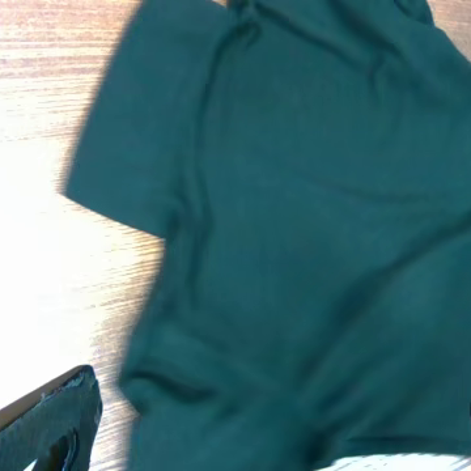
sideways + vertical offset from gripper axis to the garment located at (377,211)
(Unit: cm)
You'd move 8.2 cm to the right and 8.1 cm down.

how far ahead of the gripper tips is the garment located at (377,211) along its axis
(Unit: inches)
Looks like 11.7 in.

